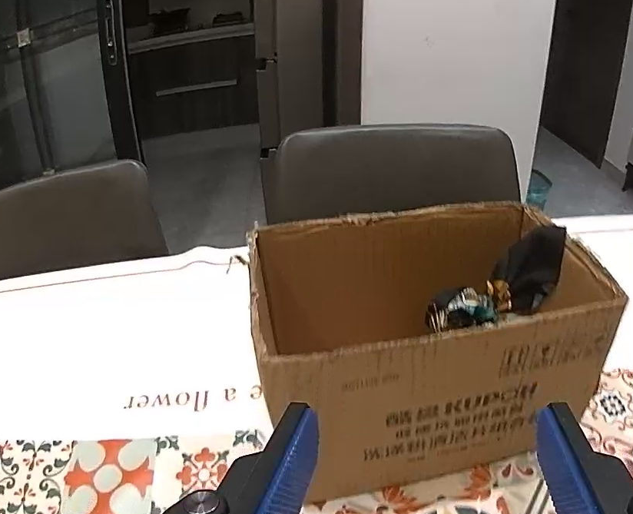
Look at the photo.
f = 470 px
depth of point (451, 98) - 1.34 m
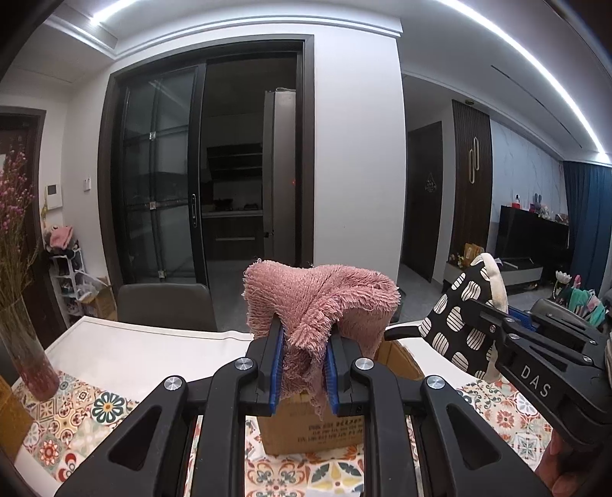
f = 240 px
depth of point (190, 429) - 0.06 m
